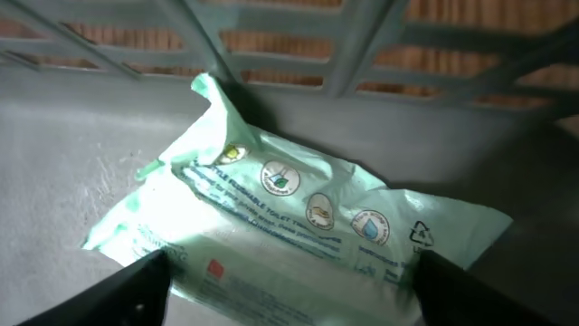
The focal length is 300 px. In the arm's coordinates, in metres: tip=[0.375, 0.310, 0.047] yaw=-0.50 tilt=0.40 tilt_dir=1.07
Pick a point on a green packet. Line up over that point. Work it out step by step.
Green packet: at (290, 236)
Going straight down, the gripper lands at: (288, 267)
Error right in the image ≈ 0.000 m
Error up in the image ≈ 0.013 m
Image right, in the arm's axes = (cos(yaw), sin(yaw)) = (cos(-0.50), sin(-0.50)) = (0.878, -0.479)
Image up, in the arm's axes = (-sin(yaw), cos(yaw)) = (0.479, 0.878)
Move = error right × image right + error up × image up = 0.000 × (0.878, -0.479) + 0.013 × (0.479, 0.878) = (0.006, 0.011) m
Target = tip + move = (0.375, 0.310) + (0.006, 0.011) = (0.381, 0.321) m
Distance to move = √(0.006² + 0.011²) = 0.013 m
Lined up before moving (within 0.02 m)? 0.013 < 0.02, so yes
